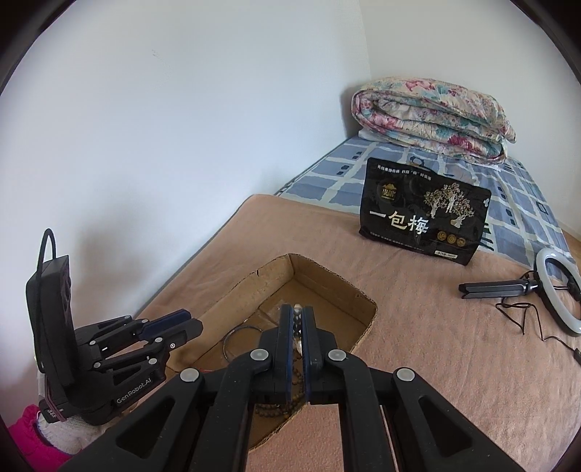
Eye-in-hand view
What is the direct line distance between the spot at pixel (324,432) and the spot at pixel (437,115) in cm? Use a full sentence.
As the crow flies, the spot at pixel (324,432) to the spot at pixel (437,115) is 103.7 centimeters.
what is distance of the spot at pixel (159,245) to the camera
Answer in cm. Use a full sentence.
The spot at pixel (159,245) sits 39.4 centimeters from the camera.
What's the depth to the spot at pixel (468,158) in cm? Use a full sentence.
The camera is separated from the spot at pixel (468,158) by 66.0 centimeters.
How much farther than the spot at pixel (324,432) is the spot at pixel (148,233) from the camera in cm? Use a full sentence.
From the camera, the spot at pixel (148,233) is more distant than the spot at pixel (324,432) by 16.3 centimeters.
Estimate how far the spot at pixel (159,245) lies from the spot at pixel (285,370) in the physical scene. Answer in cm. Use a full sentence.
The real-world distance between the spot at pixel (285,370) and the spot at pixel (159,245) is approximately 42.1 centimeters.
